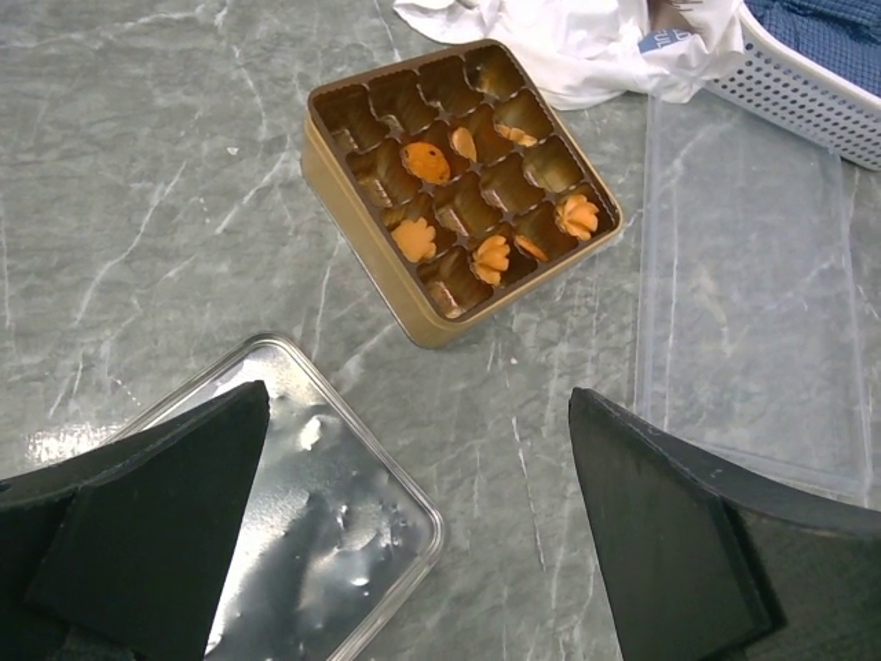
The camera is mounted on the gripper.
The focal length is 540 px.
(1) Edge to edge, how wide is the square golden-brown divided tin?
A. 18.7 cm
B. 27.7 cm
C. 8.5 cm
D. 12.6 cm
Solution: A.
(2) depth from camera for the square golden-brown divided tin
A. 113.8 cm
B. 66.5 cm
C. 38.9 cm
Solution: C.
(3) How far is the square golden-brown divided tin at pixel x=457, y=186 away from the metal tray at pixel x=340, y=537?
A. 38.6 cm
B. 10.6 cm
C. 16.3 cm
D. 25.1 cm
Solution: D.
